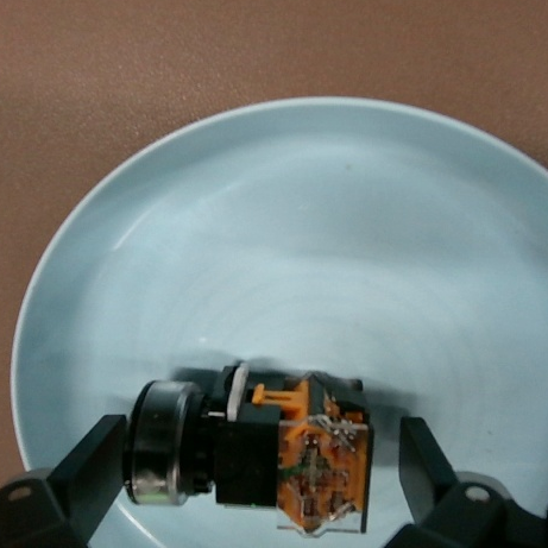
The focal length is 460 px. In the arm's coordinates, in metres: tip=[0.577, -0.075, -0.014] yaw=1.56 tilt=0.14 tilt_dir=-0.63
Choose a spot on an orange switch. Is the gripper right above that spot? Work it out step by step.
Orange switch: at (266, 454)
Where the gripper would land: (263, 441)
Offset right in the picture ≈ 0.007 m
Offset up in the picture ≈ 0.021 m (measured parallel to the ground, though from here the point appears below the landing spot)
Picture right, in the arm's axes = (cos(yaw), sin(yaw)) = (cos(1.56), sin(1.56)) = (0.011, 1.000)
Picture up, in the arm's axes = (-sin(yaw), cos(yaw)) = (-1.000, 0.011)
Move = offset right * picture right + offset up * picture up = 0.007 * (0.011, 1.000) + 0.021 * (-1.000, 0.011) = (-0.021, 0.007) m
Goal = tip + move = (0.577, -0.075) + (-0.021, 0.007) = (0.556, -0.068) m
Distance to move = sqrt((-0.021)^2 + 0.007^2) = 0.022 m
Lined up (within 0.02 m)? 0.022 >= 0.02, so no
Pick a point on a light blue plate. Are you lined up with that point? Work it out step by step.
Light blue plate: at (325, 240)
Where the gripper would land: (263, 441)
Offset right in the picture ≈ 0.022 m
Offset up in the picture ≈ 0.074 m
Picture right, in the arm's axes = (cos(yaw), sin(yaw)) = (cos(1.56), sin(1.56)) = (0.011, 1.000)
Picture up, in the arm's axes = (-sin(yaw), cos(yaw)) = (-1.000, 0.011)
Move = offset right * picture right + offset up * picture up = 0.022 * (0.011, 1.000) + 0.074 * (-1.000, 0.011) = (-0.074, 0.023) m
Goal = tip + move = (0.577, -0.075) + (-0.074, 0.023) = (0.503, -0.052) m
Distance to move = sqrt((-0.074)^2 + 0.023^2) = 0.077 m
Lined up (within 0.02 m)? 0.077 >= 0.02, so no
